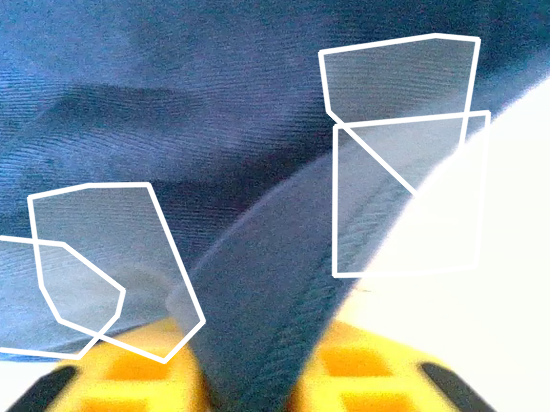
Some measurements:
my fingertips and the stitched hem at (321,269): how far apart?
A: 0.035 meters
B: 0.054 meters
A
